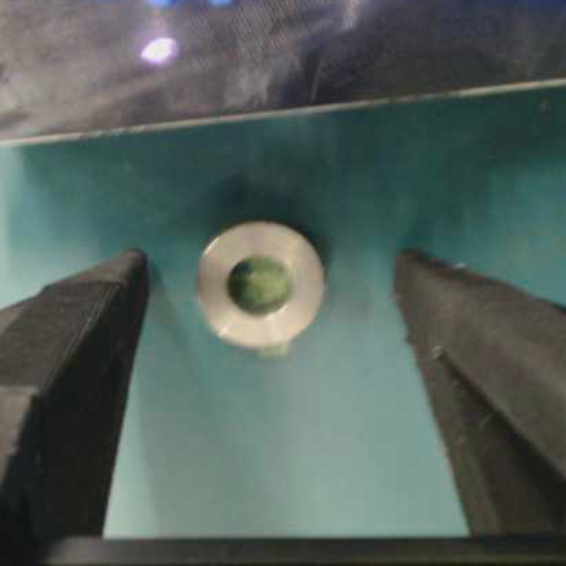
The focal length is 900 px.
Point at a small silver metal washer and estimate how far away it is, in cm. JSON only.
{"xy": [260, 284], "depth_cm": 17.3}
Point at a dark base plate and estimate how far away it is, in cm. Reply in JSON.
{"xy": [331, 43], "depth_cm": 13.8}
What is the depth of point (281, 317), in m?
0.17
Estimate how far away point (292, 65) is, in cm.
13.9
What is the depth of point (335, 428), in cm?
18.2
